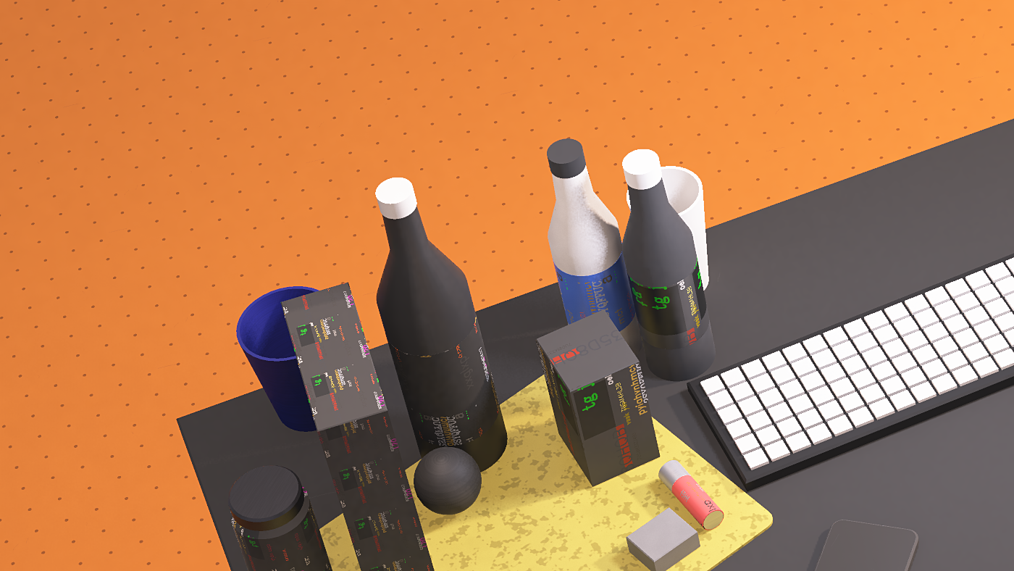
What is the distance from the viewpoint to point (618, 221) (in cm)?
418.8

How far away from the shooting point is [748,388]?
3105 millimetres

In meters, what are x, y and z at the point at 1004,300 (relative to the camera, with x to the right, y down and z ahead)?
(0.422, 0.013, 3.128)

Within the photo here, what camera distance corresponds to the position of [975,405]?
306.9 cm

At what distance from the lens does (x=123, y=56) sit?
455.0 cm

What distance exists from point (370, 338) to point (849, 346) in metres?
1.101

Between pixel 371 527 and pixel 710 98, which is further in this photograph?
pixel 710 98

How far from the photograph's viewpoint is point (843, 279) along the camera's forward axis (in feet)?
10.497

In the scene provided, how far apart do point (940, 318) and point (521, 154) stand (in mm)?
1234

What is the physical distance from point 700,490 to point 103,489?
1.173 m

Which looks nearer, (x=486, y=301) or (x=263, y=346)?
(x=263, y=346)

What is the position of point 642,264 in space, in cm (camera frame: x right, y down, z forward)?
(11.2, -1.8, 305.5)

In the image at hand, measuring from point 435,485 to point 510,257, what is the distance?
1151mm

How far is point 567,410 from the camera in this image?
3040 mm

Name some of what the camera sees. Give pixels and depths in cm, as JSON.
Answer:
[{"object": "bottle", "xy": [664, 277], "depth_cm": 306.0}, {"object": "block", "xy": [663, 541], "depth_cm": 299.4}]

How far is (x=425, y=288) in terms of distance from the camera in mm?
2971

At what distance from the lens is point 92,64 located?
4.551 metres

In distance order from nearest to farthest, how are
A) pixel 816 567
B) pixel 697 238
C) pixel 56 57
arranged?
pixel 816 567
pixel 697 238
pixel 56 57
